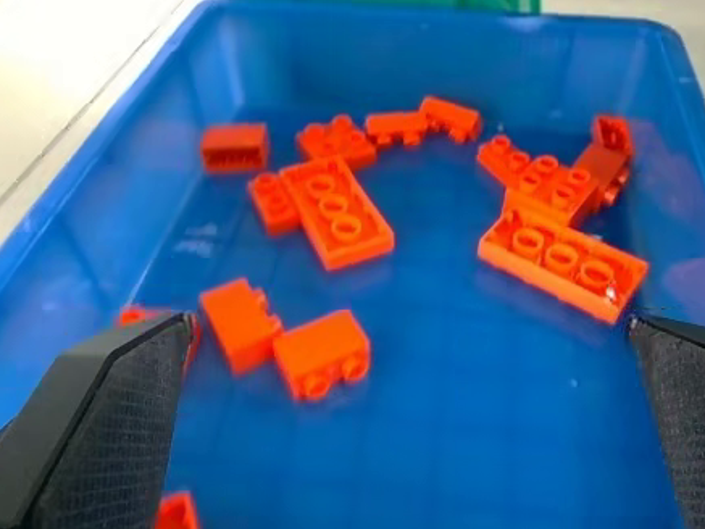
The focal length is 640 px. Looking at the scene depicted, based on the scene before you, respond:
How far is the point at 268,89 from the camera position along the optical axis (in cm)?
34.1

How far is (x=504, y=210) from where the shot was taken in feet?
0.878

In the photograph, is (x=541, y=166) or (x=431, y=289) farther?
(x=541, y=166)

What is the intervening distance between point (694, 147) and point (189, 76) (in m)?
0.212

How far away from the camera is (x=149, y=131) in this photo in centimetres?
26.0

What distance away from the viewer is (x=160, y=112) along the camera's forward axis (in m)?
0.270

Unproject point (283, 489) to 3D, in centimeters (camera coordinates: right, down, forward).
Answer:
(-2.1, 7.0, 19.4)

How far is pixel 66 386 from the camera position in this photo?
6.9cm

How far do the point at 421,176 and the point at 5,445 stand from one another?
10.01 inches

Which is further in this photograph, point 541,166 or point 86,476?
point 541,166

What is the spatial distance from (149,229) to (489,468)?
163 millimetres

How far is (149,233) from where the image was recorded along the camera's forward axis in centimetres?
26.3

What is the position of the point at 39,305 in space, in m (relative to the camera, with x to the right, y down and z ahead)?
(-0.099, 0.013, 0.199)

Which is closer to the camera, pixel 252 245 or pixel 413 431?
pixel 413 431

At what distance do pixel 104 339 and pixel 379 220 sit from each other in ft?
0.602

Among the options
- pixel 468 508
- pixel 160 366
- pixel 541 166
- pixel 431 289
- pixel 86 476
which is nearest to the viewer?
pixel 86 476

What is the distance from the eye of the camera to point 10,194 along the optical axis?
302mm

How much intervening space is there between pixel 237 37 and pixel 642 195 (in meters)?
0.208

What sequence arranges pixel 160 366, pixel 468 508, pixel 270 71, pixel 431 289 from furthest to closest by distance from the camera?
pixel 270 71, pixel 431 289, pixel 468 508, pixel 160 366

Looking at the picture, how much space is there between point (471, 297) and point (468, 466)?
69 mm

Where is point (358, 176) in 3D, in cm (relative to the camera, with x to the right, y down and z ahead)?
(0.3, -4.1, 30.1)

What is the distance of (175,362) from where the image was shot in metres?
0.092

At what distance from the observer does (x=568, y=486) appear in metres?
0.194
